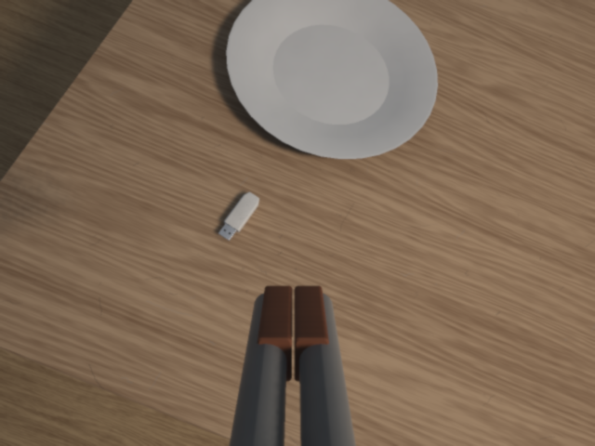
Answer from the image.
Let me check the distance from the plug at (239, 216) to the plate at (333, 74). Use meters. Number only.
0.199
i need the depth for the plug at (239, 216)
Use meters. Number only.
0.350
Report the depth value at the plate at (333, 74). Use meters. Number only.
0.418
